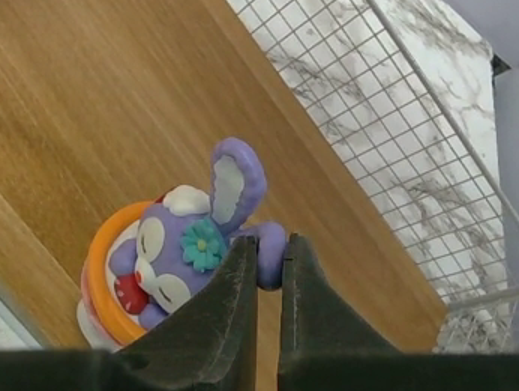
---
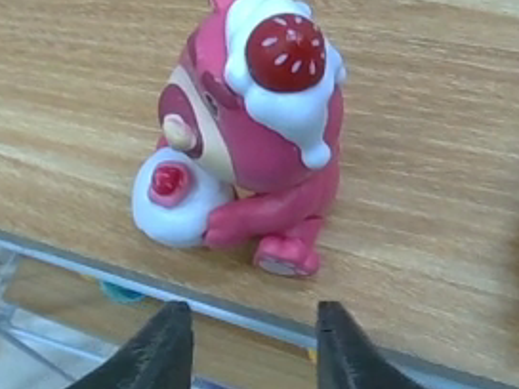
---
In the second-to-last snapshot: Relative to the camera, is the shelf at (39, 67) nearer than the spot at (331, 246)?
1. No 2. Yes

2

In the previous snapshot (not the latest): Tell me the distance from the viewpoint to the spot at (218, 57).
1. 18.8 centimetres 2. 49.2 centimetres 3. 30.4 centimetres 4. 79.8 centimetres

3

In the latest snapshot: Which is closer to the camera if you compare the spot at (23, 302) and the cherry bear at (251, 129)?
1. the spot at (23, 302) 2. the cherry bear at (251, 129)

2

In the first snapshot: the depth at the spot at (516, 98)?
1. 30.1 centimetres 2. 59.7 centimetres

2

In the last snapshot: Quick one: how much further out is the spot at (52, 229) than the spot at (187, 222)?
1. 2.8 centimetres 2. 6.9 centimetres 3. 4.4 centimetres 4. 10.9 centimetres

1

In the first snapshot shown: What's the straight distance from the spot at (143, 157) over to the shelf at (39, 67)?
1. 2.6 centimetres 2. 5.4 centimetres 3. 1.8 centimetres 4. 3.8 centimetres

2

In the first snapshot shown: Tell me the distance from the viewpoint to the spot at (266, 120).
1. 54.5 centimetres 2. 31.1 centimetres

2

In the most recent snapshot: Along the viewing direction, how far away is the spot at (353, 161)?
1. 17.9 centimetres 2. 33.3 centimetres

1

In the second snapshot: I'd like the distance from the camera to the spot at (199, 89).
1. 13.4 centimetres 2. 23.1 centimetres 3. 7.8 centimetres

1

